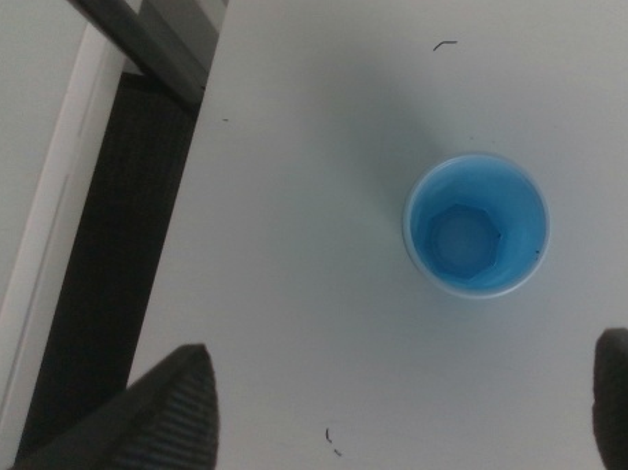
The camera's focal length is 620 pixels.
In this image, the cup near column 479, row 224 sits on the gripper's right.
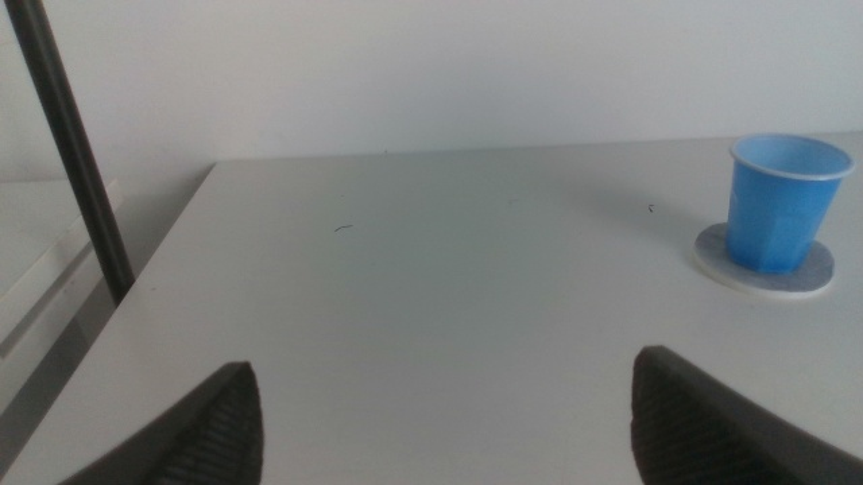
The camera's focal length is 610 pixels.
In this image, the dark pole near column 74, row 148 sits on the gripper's left.
